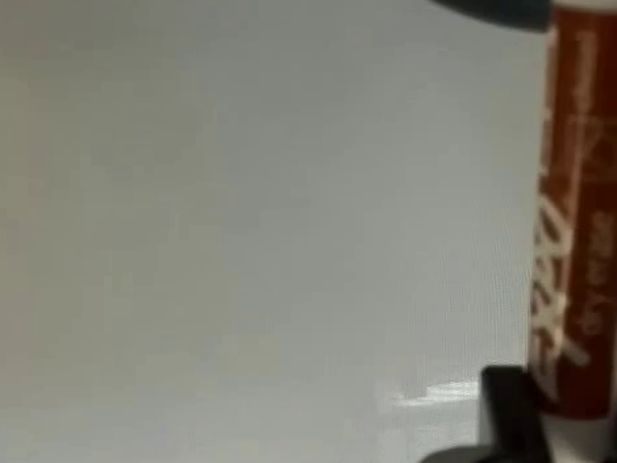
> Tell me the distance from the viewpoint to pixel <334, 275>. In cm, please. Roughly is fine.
About 89 cm
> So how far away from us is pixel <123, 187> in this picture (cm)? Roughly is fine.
About 94 cm
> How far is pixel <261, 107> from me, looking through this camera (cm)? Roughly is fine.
About 94 cm
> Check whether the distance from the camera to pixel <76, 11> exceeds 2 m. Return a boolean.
False
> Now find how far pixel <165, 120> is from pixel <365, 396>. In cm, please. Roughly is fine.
About 32 cm
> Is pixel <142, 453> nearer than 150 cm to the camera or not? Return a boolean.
True
